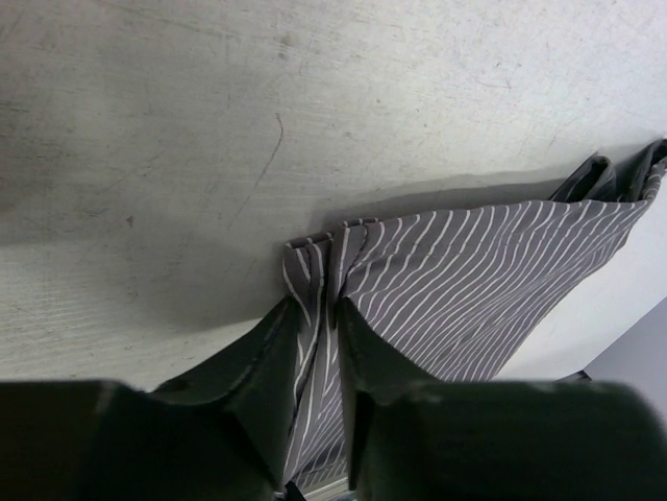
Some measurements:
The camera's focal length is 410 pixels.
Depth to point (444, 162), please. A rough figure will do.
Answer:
About 5 inches.
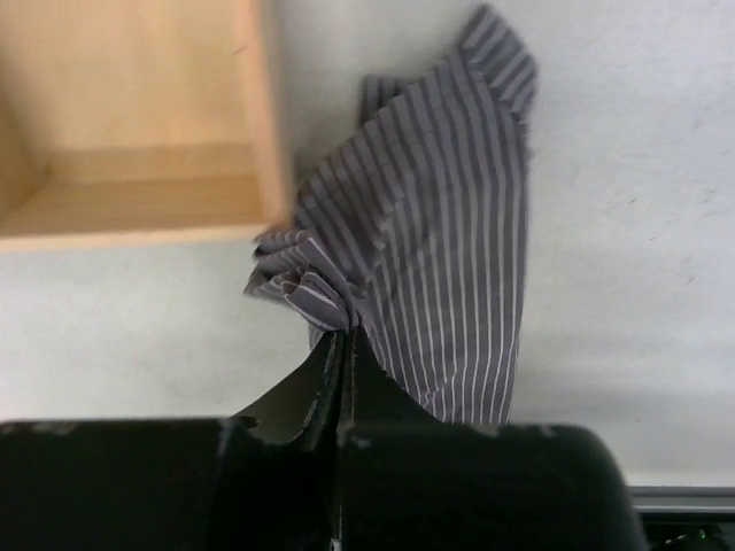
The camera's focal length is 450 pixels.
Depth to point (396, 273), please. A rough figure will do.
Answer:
About 8 inches.
